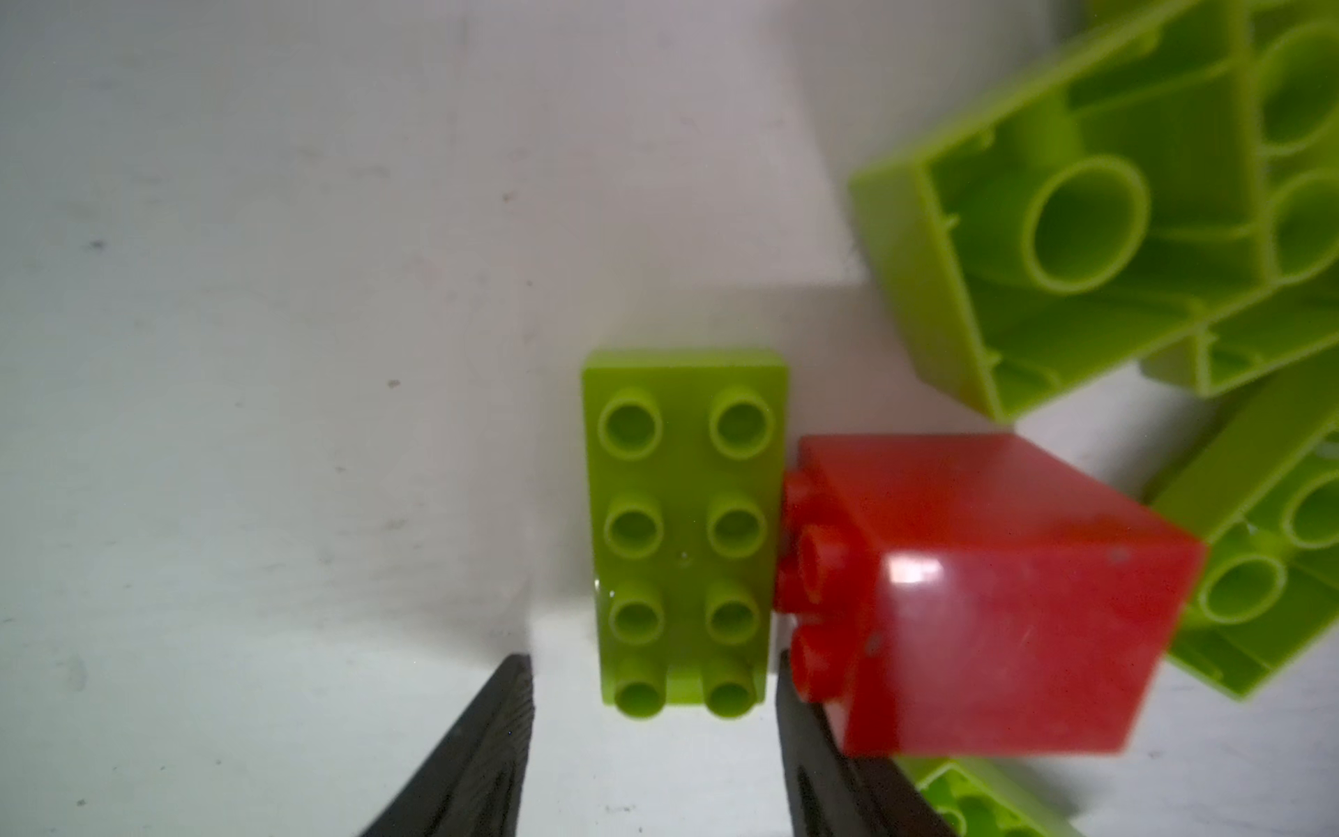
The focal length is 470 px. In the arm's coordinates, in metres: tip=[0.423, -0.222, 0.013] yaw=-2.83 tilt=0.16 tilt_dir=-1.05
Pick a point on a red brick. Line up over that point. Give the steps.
Red brick: pixel (999, 593)
Going straight down, the gripper lands at: (656, 684)
Gap right in the picture ≈ 0.042 m
Gap up in the picture ≈ 0.041 m
Picture right, in the arm's axes = (cos(yaw), sin(yaw)) = (cos(-2.83), sin(-2.83)) = (-0.952, -0.307)
Picture up, in the arm's axes = (-sin(yaw), cos(yaw)) = (0.307, -0.952)
Move = gap right × picture right + gap up × picture up = 0.042 × (-0.952, -0.307) + 0.041 × (0.307, -0.952) = (-0.027, -0.052) m
Target = tip + move = (0.423, -0.222) + (-0.027, -0.052) = (0.396, -0.274) m
Distance to move = √((-0.027)² + (-0.052)²) = 0.059 m
Lined up before the move (within 0.02 m)? 0.059 ≥ 0.02, so no
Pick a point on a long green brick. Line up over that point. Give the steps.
Long green brick: pixel (684, 522)
Going straight down, the gripper lands at: (656, 684)
Gap right in the picture ≈ 0.005 m
Gap up in the picture ≈ 0.038 m
Picture right, in the arm's axes = (cos(yaw), sin(yaw)) = (cos(-2.83), sin(-2.83)) = (-0.952, -0.307)
Picture up, in the arm's axes = (-sin(yaw), cos(yaw)) = (0.307, -0.952)
Move = gap right × picture right + gap up × picture up = 0.005 × (-0.952, -0.307) + 0.038 × (0.307, -0.952) = (0.007, -0.038) m
Target = tip + move = (0.423, -0.222) + (0.007, -0.038) = (0.430, -0.260) m
Distance to move = √(0.007² + (-0.038)²) = 0.039 m
Lined up before the move (within 0.02 m)? 0.039 ≥ 0.02, so no
